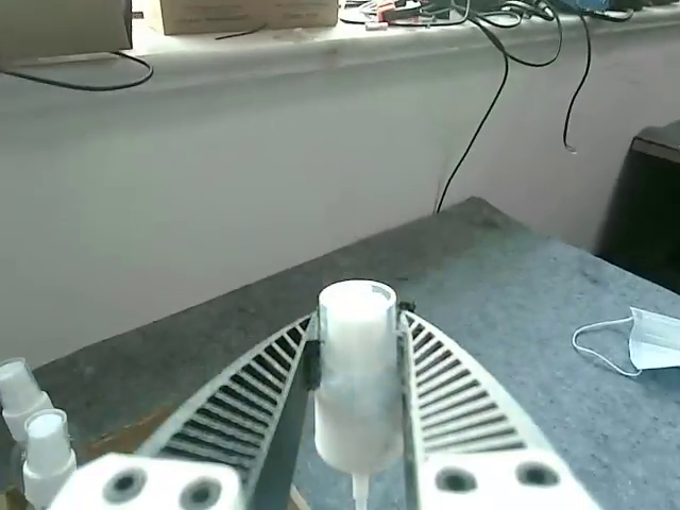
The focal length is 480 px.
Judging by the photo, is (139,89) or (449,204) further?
(449,204)

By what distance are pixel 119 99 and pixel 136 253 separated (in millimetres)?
143

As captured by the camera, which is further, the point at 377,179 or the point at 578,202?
the point at 578,202

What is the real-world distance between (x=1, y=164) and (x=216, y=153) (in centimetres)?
17.2

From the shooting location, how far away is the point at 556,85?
759 millimetres

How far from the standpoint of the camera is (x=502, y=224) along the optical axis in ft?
2.296

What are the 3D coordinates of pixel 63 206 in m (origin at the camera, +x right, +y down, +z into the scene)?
(-0.230, -0.040, 0.400)

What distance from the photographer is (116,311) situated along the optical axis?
18.52 inches

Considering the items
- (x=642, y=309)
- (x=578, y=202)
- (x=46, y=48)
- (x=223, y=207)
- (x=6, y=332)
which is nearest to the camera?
(x=46, y=48)

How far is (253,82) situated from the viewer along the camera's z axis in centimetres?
44.9

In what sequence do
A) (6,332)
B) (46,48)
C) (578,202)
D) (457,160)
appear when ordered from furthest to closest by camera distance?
1. (578,202)
2. (457,160)
3. (6,332)
4. (46,48)

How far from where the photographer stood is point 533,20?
2.116ft

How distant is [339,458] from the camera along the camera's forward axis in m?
0.131

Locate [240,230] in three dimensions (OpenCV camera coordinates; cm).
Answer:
(-10.7, -2.6, 52.0)

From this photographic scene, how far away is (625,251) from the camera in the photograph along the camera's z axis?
1195 millimetres

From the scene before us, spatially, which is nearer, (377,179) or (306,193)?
(306,193)

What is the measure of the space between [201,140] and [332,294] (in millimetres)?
358

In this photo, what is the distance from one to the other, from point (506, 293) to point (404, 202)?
0.191 metres

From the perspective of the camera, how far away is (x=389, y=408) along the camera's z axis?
5.06 inches

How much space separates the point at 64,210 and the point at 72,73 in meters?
0.130

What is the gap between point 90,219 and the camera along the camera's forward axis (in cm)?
41.9

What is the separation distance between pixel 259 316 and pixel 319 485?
20.4 centimetres

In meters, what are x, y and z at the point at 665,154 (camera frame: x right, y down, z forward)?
(0.683, -0.209, 1.006)
